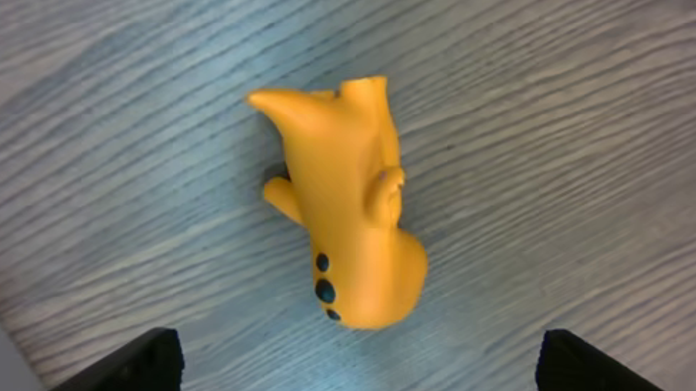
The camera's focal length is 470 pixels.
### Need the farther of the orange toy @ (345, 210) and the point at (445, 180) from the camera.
point at (445, 180)

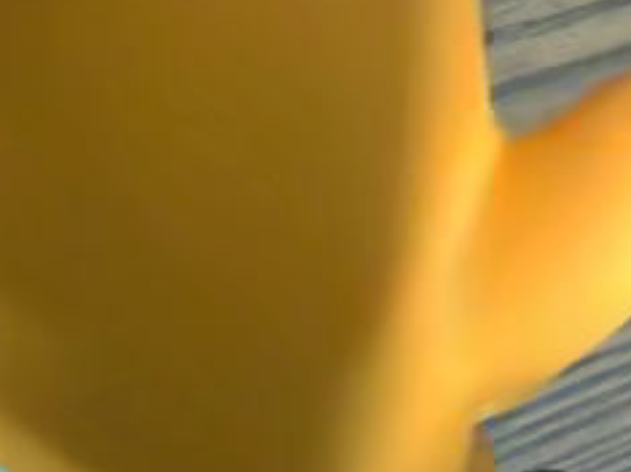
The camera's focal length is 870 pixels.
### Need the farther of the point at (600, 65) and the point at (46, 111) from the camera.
point at (600, 65)

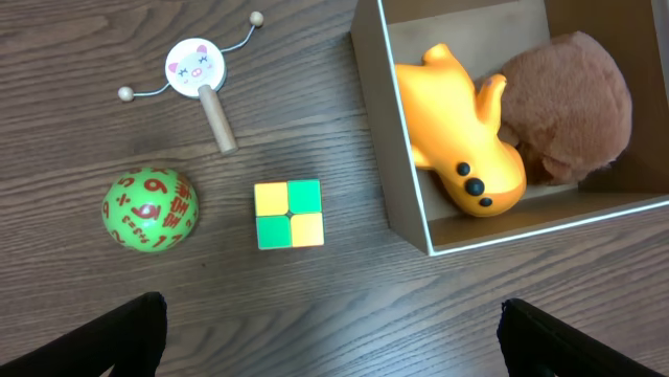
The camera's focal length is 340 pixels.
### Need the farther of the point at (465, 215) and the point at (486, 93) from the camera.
point at (465, 215)

